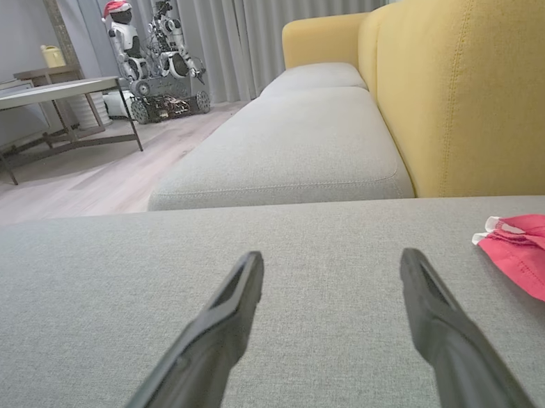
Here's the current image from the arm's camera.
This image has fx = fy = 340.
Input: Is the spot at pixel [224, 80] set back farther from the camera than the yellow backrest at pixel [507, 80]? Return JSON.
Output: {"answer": true}
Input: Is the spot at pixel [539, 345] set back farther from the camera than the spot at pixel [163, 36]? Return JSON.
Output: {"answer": false}
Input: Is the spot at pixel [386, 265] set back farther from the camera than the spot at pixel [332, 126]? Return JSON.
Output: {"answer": false}
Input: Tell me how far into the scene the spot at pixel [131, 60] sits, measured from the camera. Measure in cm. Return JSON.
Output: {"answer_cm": 365}
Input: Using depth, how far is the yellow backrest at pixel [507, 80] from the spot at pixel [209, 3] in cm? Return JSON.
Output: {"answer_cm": 375}
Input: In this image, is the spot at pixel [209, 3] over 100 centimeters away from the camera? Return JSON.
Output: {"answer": true}
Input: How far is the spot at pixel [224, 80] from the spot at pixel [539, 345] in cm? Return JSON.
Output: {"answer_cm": 404}
